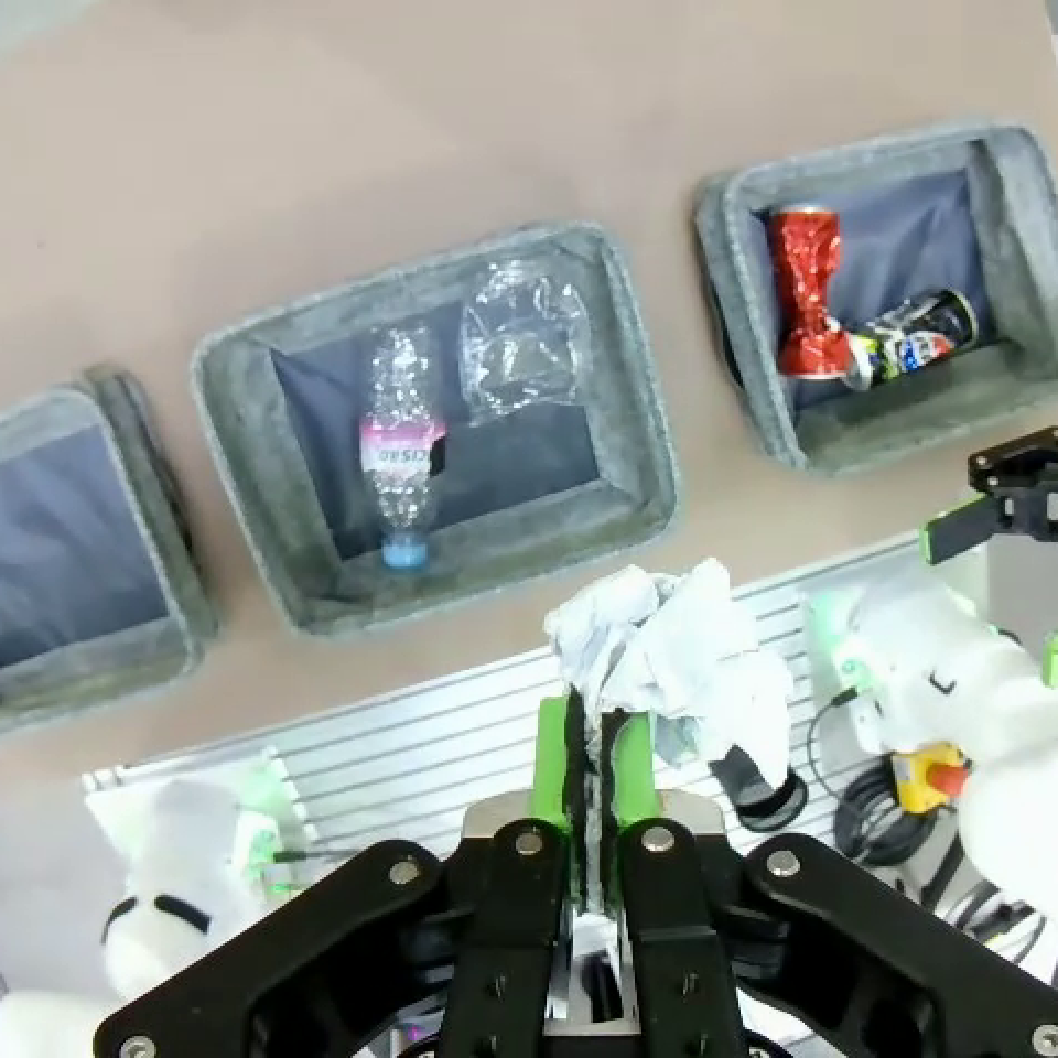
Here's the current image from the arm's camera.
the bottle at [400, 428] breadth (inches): 1.8
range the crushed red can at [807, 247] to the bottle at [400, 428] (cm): 31.1
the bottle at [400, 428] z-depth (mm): 520
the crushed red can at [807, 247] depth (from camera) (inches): 20.5
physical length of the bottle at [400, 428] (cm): 16.7
